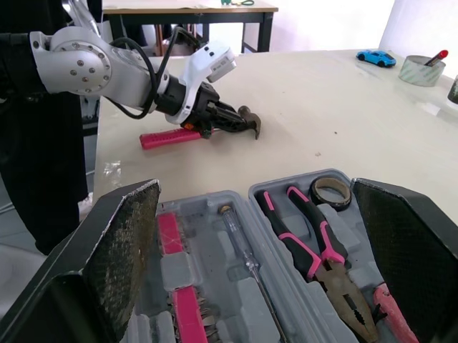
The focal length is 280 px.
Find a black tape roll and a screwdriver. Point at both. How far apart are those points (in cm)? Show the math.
Black tape roll: at (334, 184), depth ≈ 30.7 cm
Screwdriver: at (230, 217), depth ≈ 26.7 cm
Gap in the image plane ≈ 12.0 cm
Depth gap = 30.7 - 26.7 = 4.0 cm
Straight-line distance = √(gap in the image plane² + depth gap²) = √(12.0² + 4.0²) = 12.6 cm
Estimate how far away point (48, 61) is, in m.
0.263
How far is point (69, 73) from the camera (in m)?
0.272
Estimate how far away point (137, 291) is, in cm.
7.8
